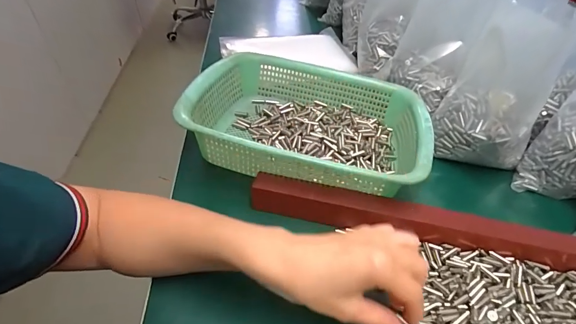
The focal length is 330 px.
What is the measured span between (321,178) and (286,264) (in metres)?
0.14

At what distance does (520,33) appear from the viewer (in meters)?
0.38

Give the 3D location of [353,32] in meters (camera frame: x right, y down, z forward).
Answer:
(0.145, -0.286, 0.704)

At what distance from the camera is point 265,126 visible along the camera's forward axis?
1.567 feet

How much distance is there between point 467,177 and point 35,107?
71.07 inches

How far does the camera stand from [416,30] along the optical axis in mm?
483

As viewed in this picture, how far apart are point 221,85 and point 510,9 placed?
1.243 ft

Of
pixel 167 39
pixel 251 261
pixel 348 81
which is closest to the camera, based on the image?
pixel 251 261

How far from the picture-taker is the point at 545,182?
416 millimetres

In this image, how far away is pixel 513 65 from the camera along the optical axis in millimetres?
409

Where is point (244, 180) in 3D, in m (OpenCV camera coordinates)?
(-0.059, 0.025, 0.466)

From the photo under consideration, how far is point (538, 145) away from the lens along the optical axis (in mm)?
429

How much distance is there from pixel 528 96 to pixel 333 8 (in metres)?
0.51

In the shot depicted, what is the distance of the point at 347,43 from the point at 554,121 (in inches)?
17.12

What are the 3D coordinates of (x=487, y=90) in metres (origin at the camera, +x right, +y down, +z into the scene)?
(0.288, -0.103, 0.445)

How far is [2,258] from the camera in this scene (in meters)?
0.25

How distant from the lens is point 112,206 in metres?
0.32

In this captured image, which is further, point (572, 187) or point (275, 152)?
point (572, 187)

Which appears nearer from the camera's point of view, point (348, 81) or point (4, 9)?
point (348, 81)

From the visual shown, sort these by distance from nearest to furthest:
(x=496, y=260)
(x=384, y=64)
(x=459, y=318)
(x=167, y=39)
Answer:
(x=459, y=318)
(x=496, y=260)
(x=384, y=64)
(x=167, y=39)

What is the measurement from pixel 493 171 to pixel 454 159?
0.210ft

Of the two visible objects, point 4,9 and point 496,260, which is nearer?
point 496,260

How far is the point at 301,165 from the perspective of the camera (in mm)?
360
